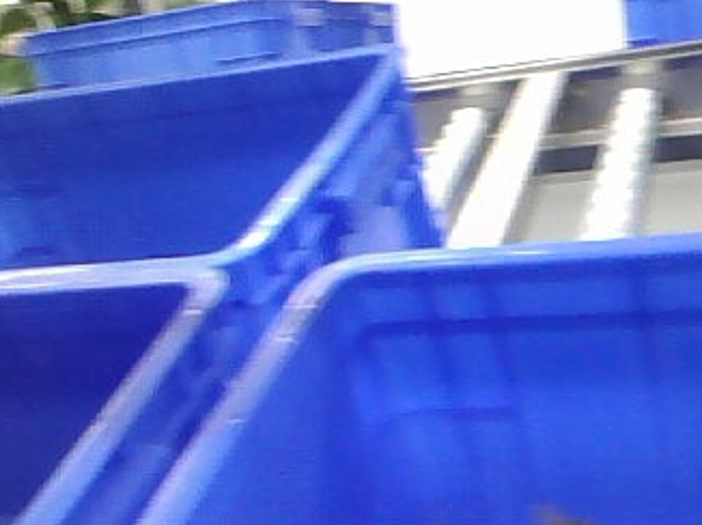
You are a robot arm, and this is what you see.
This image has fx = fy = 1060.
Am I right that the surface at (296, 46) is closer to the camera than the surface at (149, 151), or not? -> No
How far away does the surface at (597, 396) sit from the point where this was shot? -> 46.9 centimetres
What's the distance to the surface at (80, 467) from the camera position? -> 39.0 centimetres
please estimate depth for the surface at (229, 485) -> 37.9 centimetres
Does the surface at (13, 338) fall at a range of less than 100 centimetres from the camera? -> Yes
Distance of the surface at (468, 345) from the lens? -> 47.7 centimetres
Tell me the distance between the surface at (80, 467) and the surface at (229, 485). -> 5.6 centimetres
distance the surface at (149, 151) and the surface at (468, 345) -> 47.4 centimetres
